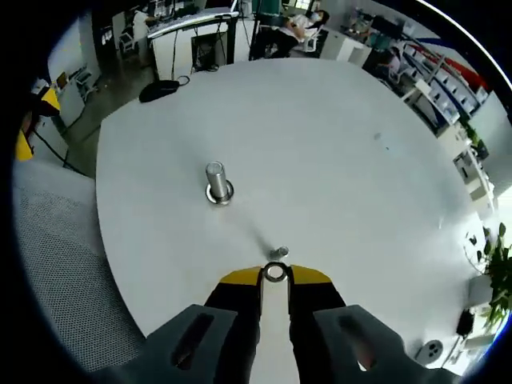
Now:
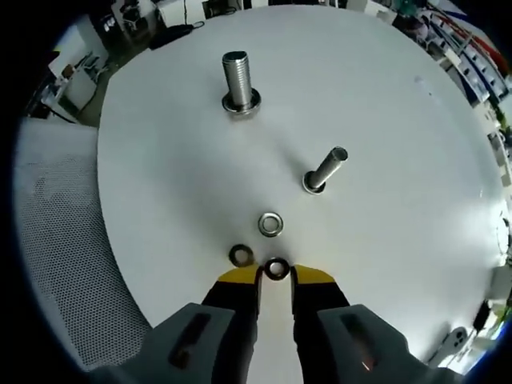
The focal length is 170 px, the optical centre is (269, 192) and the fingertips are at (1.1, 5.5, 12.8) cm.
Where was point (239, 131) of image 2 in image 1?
[219, 216]
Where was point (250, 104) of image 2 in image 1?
[226, 196]
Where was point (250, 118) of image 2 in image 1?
[227, 205]
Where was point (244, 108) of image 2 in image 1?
[222, 199]
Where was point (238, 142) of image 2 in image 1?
[218, 227]
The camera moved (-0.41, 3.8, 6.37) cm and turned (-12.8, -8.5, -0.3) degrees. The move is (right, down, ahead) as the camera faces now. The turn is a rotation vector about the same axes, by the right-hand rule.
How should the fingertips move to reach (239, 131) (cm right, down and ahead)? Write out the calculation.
Same point in image 1: (219, 216)
Lens distortion: too large to triangulate
Depth by eye ≈ 14.5 cm
Right of the camera ≈ -2.7 cm
Down from the camera ≈ -5.5 cm
From the fingertips = (right, down, depth) - fingertips = (-2.7, -5.5, 14.5) - (1.1, 5.5, 12.8) = (-3.8, -11.0, 1.7) cm
Is that point where the fingertips would close? no
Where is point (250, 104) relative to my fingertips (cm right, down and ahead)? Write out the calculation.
Same point in image 1: (226, 196)
Lens distortion: too large to triangulate
Depth by eye ≈ 13.6 cm
Right of the camera ≈ -1.7 cm
Down from the camera ≈ -7.8 cm
From the fingertips = (right, down, depth) - fingertips = (-1.7, -7.8, 13.6) - (1.1, 5.5, 12.8) = (-2.8, -13.3, 0.8) cm
Is that point where the fingertips would close? no
